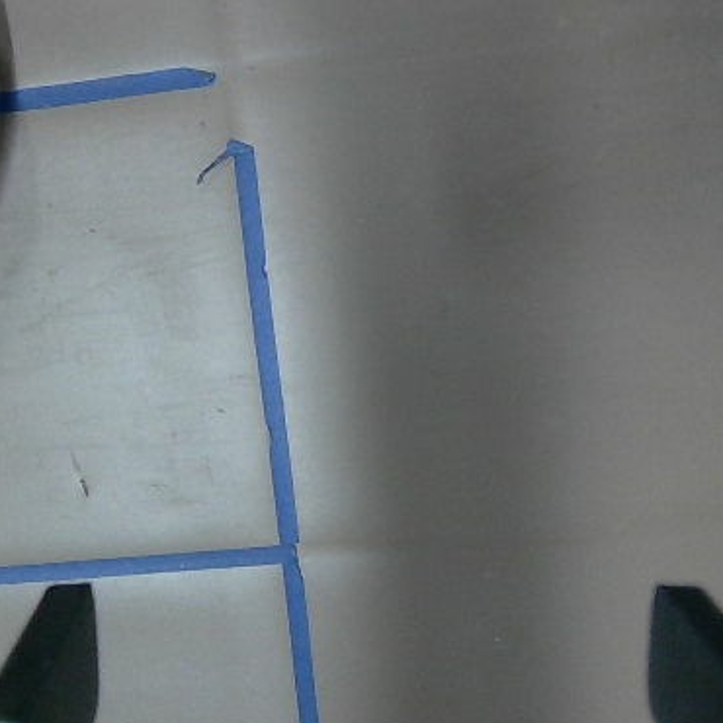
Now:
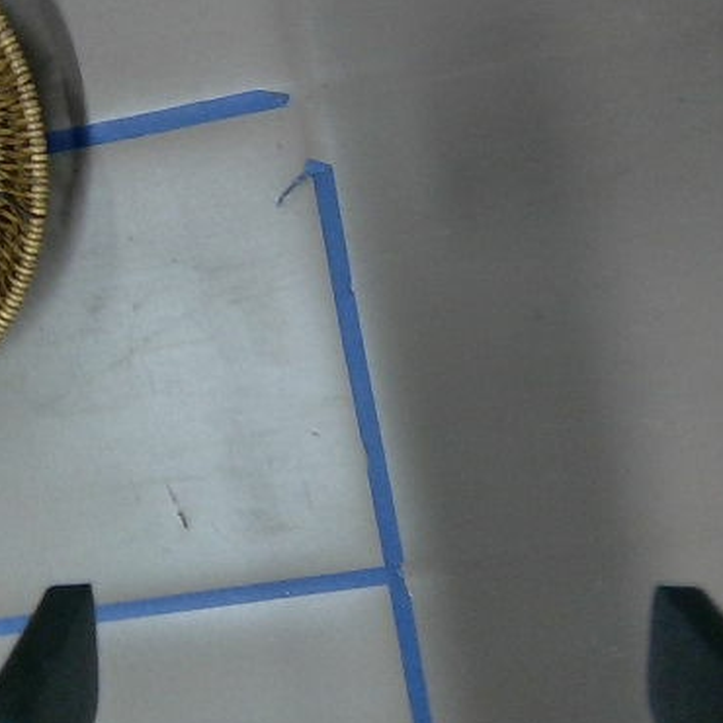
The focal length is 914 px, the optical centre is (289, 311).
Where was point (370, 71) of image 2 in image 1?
[293, 58]
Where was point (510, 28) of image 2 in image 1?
[431, 27]
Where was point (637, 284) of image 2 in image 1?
[539, 285]
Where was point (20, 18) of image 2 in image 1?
out of view
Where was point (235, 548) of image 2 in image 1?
[135, 519]
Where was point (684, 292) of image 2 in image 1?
[583, 295]
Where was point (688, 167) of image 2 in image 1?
[593, 174]
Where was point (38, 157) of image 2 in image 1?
out of view
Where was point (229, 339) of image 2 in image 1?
[141, 311]
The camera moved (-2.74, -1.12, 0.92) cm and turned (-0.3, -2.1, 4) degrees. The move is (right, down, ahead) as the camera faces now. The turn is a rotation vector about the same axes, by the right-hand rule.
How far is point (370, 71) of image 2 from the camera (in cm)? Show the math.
Match in image 1: (293, 58)
Lens distortion: small
With the camera's turn undone = (293, 58) rotated by (0.3, 2.1, -4) degrees = (309, 52)
Shift in x = 309 − 370 = -61 px
Pixels from centre = 309 − 289 = 20 px
Depth = (focal length × move right − pixels from centre × move ahead) ÷ shift = (914 × (-2.74) − 20 × 0.92) ÷ (-61) = (-2504.36 − 18.4) ÷ (-61) = -2522.76 ÷ (-61) = 41.4 cm
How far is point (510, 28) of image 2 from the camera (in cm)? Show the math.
Match in image 1: (431, 27)
Lens distortion: small
With the camera's turn undone = (431, 27) rotated by (0.3, 2.1, -4) degrees = (445, 10)
Shift in x = 445 − 510 = -65 px
Pixels from centre = 445 − 289 = 156 px
Depth = (focal length × move right − pixels from centre × move ahead) ÷ shift = (914 × (-2.74) − 156 × 0.92) ÷ (-65) = (-2504.36 − 143.52) ÷ (-65) = -2647.88 ÷ (-65) = 40.7 cm
